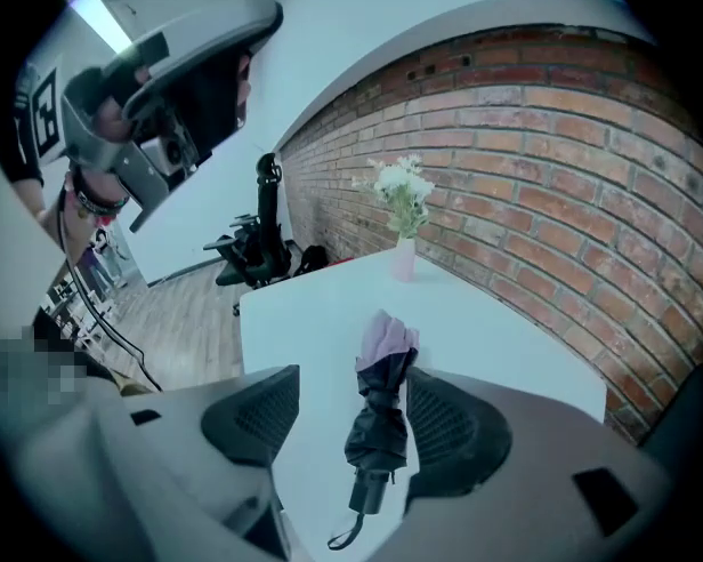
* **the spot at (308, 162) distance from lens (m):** 1.233
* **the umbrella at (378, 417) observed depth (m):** 0.167
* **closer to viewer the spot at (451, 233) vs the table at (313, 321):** table at (313, 321)
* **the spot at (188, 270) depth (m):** 2.055
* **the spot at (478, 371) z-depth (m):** 0.259
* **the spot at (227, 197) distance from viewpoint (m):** 1.945
